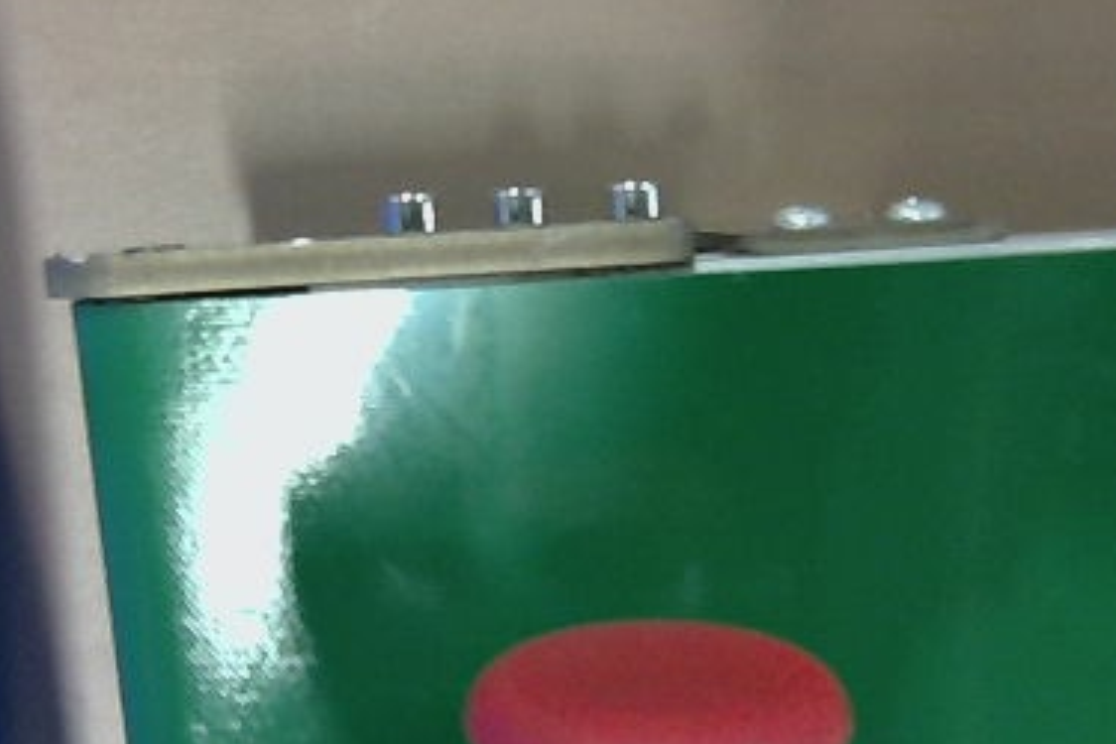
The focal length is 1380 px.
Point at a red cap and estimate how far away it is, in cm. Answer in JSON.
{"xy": [650, 709], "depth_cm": 14.1}
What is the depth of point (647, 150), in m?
0.24
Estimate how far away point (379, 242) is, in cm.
17.0
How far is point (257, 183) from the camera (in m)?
0.24
